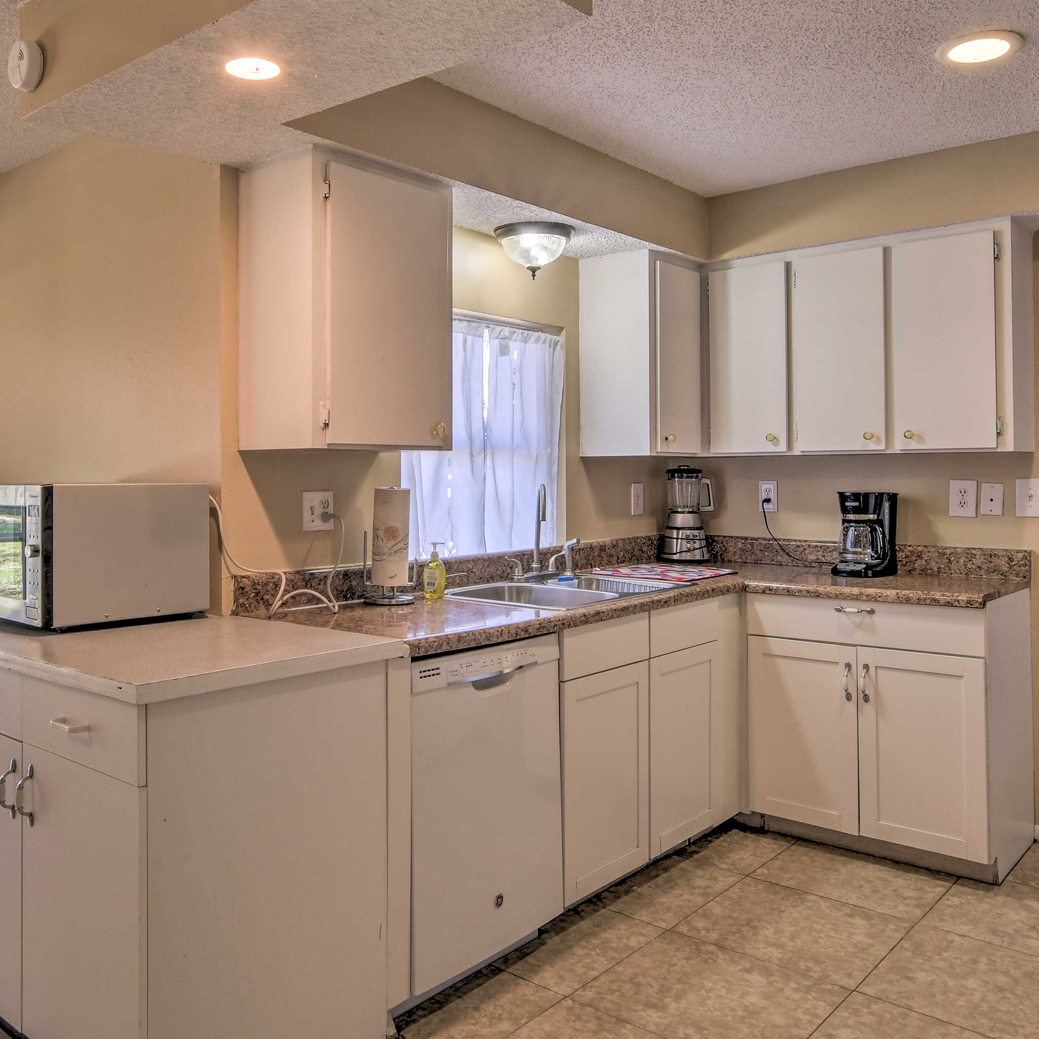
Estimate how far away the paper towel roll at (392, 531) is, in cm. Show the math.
Endpoints: (391, 487), (389, 587)
Physical span ≈ 29.6 cm
Span in pixels = sqrt((391 - 389)^2 + (587 - 487)^2) = 100 px
Focal length ≈ 1020 px
Distance = focal length * physical span / span in pixels = 1020 * 29.6 / 100 = 301.9 cm
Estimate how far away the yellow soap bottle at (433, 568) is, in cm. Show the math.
Endpoints: (434, 544), (434, 599)
Physical span ≈ 16.8 cm
Span in pixels = 599 - 544 = 55 px
Distance = focal length * physical span / span in pixels = 1020 * 16.8 / 55 = 311.6 cm
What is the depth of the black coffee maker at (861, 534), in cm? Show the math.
Endpoints: (864, 491), (864, 576)
Physical span ≈ 31.2 cm
Span in pixels = 576 - 491 = 85 px
Distance = focal length * physical span / span in pixels = 1020 * 31.2 / 85 = 374.4 cm
